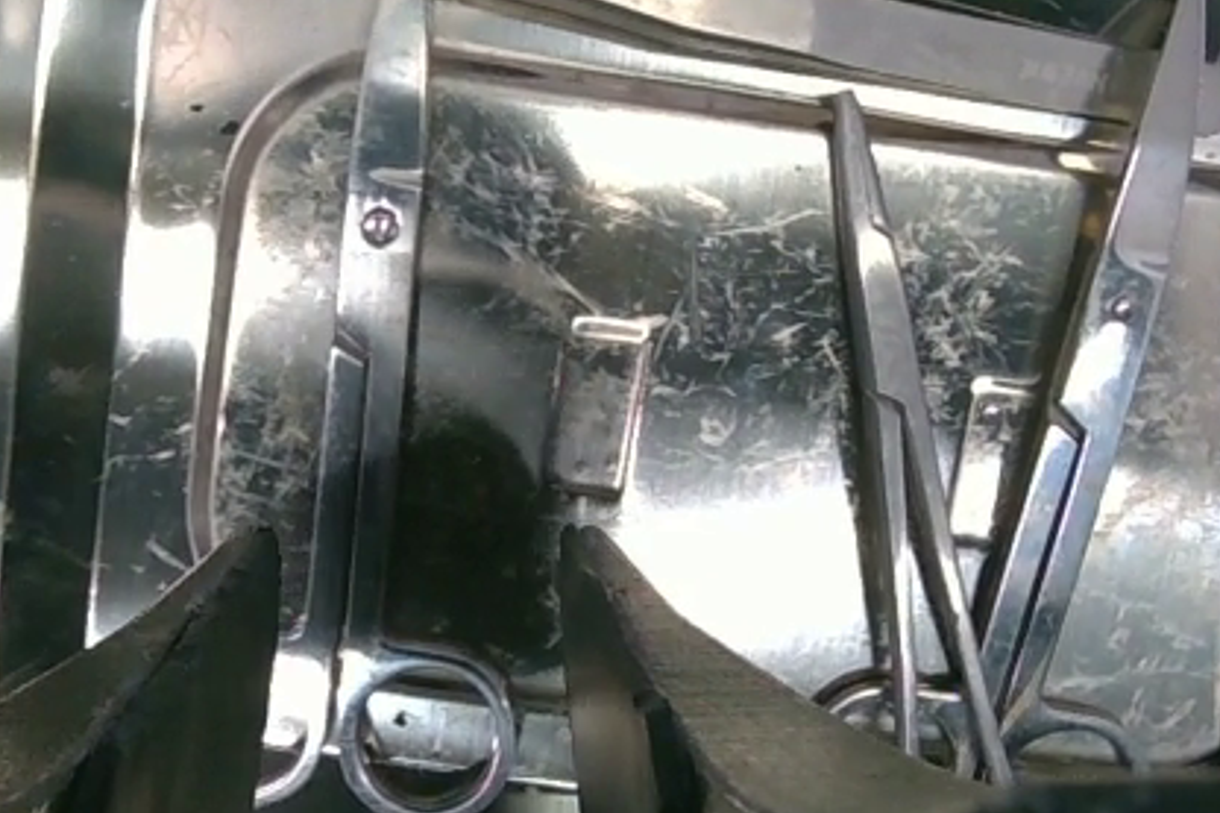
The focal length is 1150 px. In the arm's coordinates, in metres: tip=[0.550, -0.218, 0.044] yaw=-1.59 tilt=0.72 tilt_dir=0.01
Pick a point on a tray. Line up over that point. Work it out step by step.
Tray: at (151, 51)
Spot straight below the gripper: (430, 506)
Offset right in the picture ~ -0.039 m
Offset up in the picture ~ 0.064 m
Picture right, in the arm's axes = (cos(yaw), sin(yaw)) = (cos(-1.59), sin(-1.59)) = (-0.019, -1.000)
Picture up, in the arm's axes = (-sin(yaw), cos(yaw)) = (1.000, -0.019)
Move = offset right * picture right + offset up * picture up = -0.039 * (-0.019, -1.000) + 0.064 * (1.000, -0.019) = (0.065, 0.038) m
New position = tip + move = (0.550, -0.218) + (0.065, 0.038) = (0.615, -0.180) m
Length of the move = sqrt(0.065**2 + 0.038**2) = 0.075 m
Lined up before the move (within 0.02 m)? 0.075 >= 0.02, so no
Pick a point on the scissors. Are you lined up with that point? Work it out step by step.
Scissors: at (338, 658)
Spot straight below the gripper: (430, 506)
Offset right in the picture ~ -0.014 m
Offset up in the picture ~ -0.023 m
Picture right, in the arm's axes = (cos(yaw), sin(yaw)) = (cos(-1.59), sin(-1.59)) = (-0.019, -1.000)
Picture up, in the arm's axes = (-sin(yaw), cos(yaw)) = (1.000, -0.019)
Move = offset right * picture right + offset up * picture up = -0.014 * (-0.019, -1.000) + (-0.023) * (1.000, -0.019) = (-0.023, 0.014) m
New position = tip + move = (0.550, -0.218) + (-0.023, 0.014) = (0.527, -0.204) m
Length of the move = sqrt((-0.023)**2 + 0.014**2) = 0.027 m
Lined up (within 0.02 m)? 0.027 >= 0.02, so no
